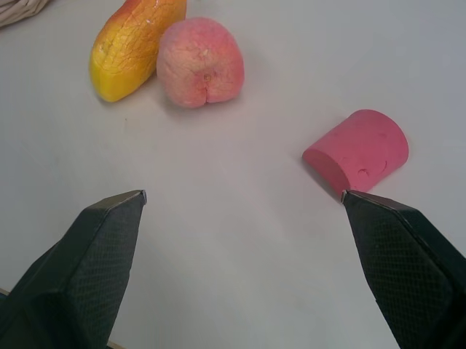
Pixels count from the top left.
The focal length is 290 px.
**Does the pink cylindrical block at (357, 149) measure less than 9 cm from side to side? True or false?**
True.

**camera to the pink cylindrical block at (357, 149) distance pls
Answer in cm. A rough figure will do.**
18 cm.

